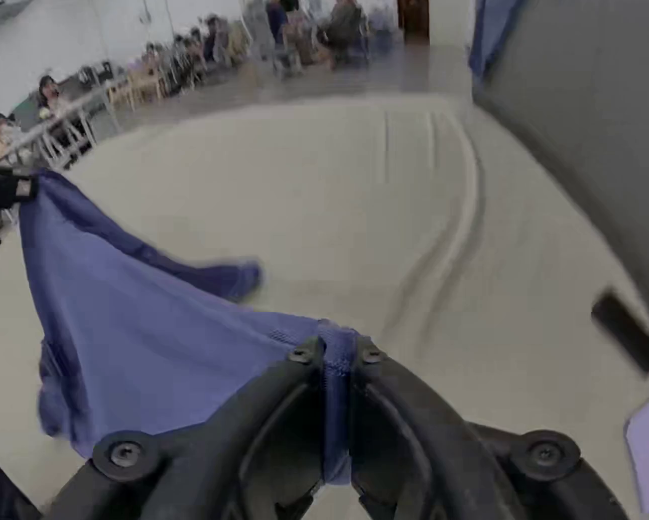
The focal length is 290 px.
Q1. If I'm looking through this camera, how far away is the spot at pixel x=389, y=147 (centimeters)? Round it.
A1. 73 cm

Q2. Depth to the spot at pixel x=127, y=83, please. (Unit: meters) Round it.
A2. 3.72 m

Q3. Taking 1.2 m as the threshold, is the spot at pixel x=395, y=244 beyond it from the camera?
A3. No

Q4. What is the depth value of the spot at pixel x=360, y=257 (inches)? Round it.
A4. 19 in

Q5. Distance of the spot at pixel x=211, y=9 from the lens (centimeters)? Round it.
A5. 458 cm

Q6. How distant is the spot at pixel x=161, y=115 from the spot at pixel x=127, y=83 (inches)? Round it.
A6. 67 in

